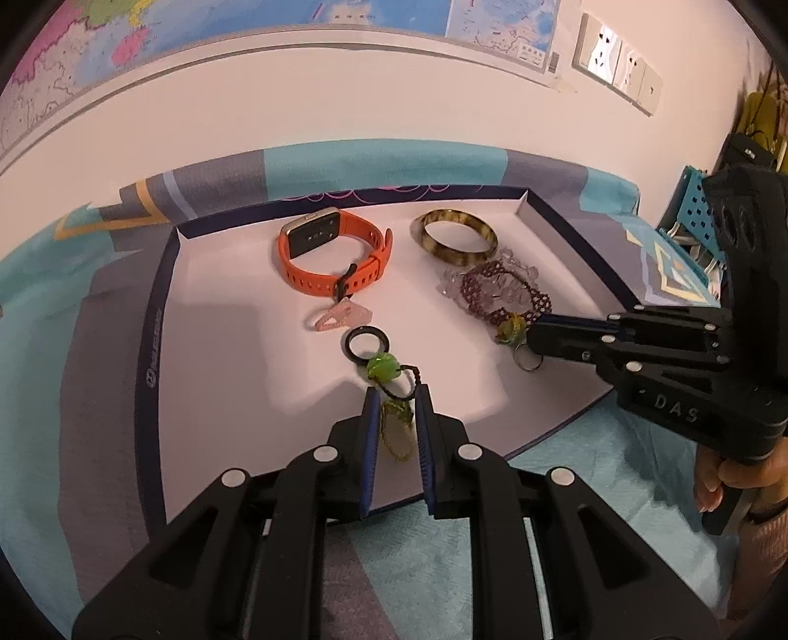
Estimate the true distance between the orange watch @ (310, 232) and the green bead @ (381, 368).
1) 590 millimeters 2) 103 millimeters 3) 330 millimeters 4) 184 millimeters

2)

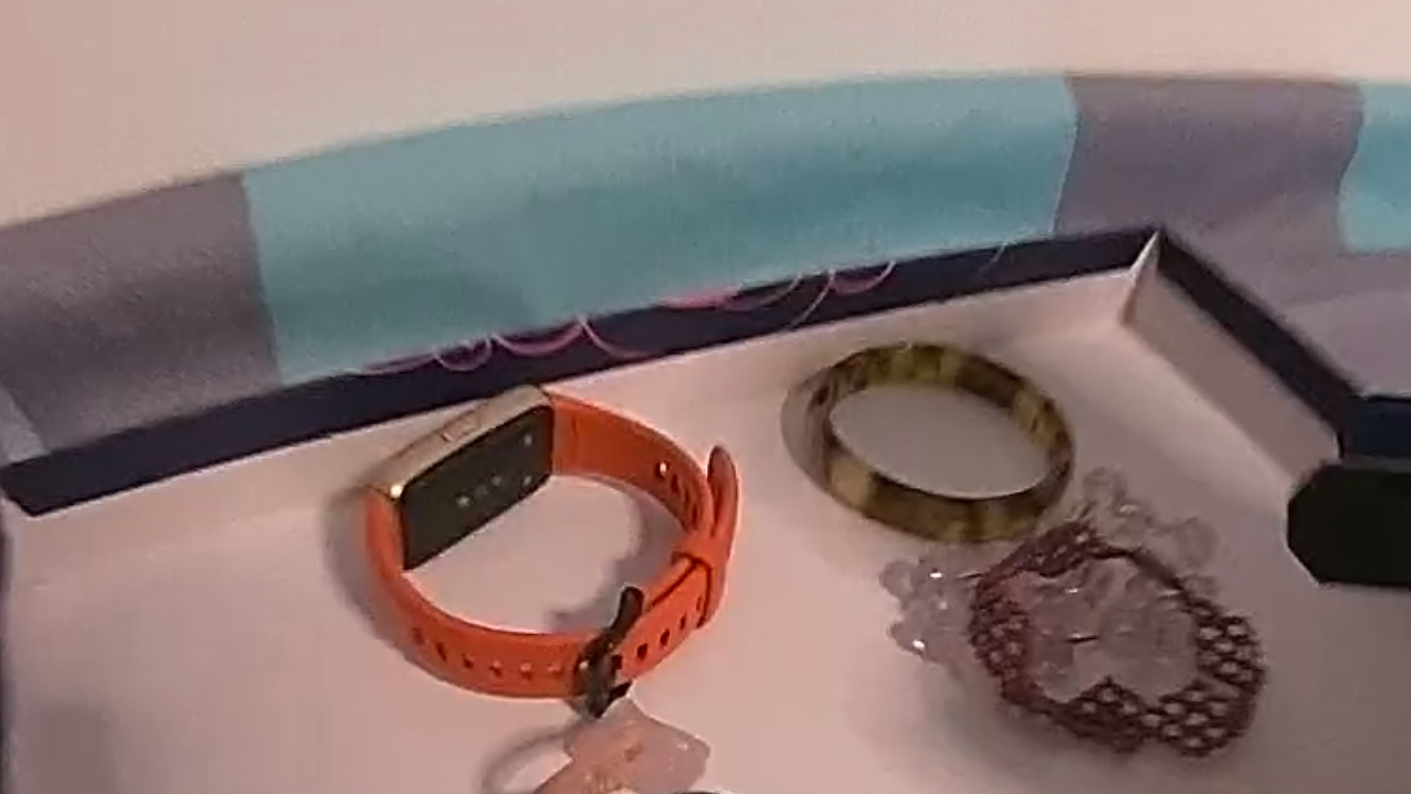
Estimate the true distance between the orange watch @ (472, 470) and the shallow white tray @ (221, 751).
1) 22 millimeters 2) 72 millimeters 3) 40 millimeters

2)

